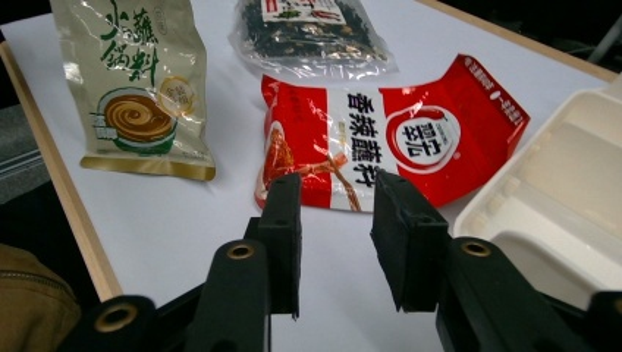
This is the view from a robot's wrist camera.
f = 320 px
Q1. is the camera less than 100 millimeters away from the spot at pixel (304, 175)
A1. no

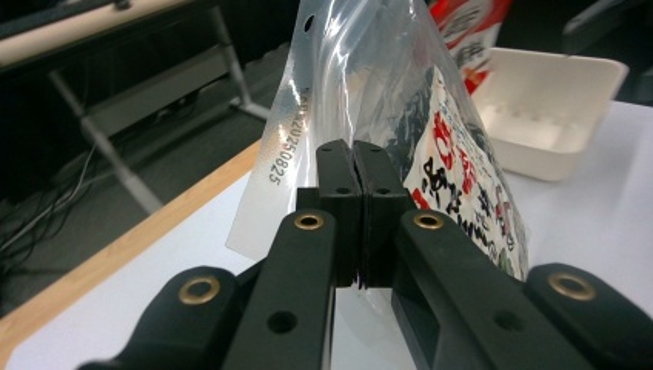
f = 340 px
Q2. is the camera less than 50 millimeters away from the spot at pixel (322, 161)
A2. no

